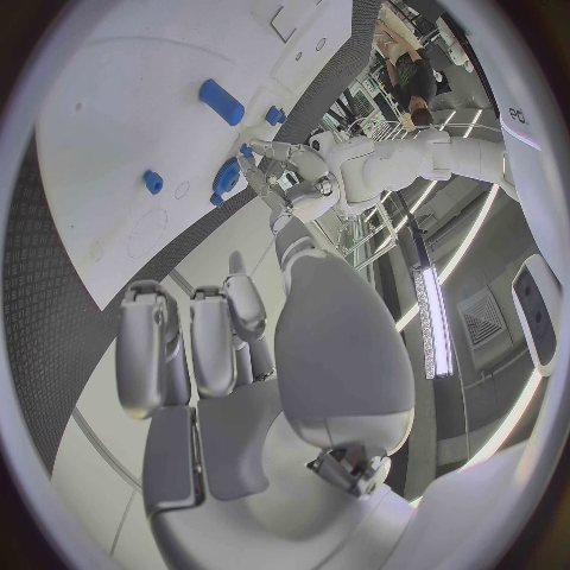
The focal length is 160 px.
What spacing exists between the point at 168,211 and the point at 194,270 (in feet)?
3.086

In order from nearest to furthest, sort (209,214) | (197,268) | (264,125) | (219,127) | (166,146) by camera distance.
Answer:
(166,146) < (219,127) < (264,125) < (209,214) < (197,268)

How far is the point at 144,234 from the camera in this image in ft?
0.494

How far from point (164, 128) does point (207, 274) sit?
1033 mm

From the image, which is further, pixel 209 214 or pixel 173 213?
pixel 209 214

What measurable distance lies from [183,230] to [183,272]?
84.3cm

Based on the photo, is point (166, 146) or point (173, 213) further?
point (173, 213)

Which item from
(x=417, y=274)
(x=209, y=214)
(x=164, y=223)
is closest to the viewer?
(x=164, y=223)

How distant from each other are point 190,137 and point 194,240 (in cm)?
25.5

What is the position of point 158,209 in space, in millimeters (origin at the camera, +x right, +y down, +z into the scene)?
(-144, -71, 150)

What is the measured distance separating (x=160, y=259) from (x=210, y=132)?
0.646 feet

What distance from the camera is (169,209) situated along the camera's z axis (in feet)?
0.561

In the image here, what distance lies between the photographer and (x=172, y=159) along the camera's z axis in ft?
0.395

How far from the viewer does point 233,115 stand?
3.58 inches

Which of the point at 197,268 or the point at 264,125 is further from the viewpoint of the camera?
the point at 197,268

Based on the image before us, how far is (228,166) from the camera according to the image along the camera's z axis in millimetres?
223

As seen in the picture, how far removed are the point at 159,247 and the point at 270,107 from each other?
0.814ft

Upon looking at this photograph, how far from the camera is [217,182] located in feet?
0.744

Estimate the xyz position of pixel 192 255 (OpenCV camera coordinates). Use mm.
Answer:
(-592, -155, 995)

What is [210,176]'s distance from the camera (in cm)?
21.2

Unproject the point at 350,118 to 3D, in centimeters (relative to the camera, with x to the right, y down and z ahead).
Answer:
(36.8, -68.5, 60.5)

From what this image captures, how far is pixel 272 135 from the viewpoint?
0.292 m

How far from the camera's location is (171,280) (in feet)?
2.908
